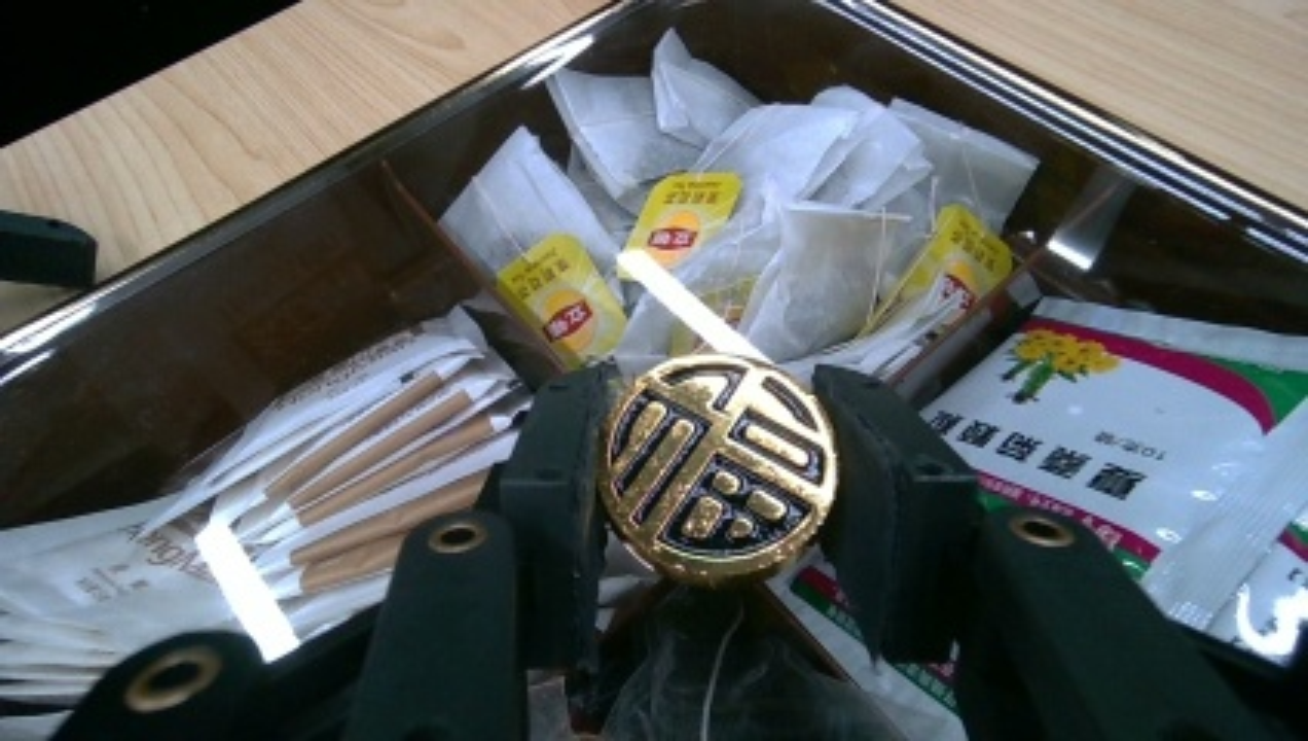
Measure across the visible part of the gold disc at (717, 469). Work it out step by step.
Actual size ≈ 3.0 cm
Edges: (717, 356), (717, 585)
Size in the image = 585 − 356 = 229 px
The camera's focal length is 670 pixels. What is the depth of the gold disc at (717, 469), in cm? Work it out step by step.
Depth = focal length × actual size ÷ size in the image = 670 × 3.0 ÷ 229 = 8.8 cm
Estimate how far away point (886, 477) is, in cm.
7.3
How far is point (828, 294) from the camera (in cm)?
15.3
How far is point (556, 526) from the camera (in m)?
0.071
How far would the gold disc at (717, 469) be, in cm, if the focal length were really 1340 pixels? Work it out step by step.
Depth = focal length × actual size ÷ size in the image = 1340 × 3.0 ÷ 229 = 17.6 cm
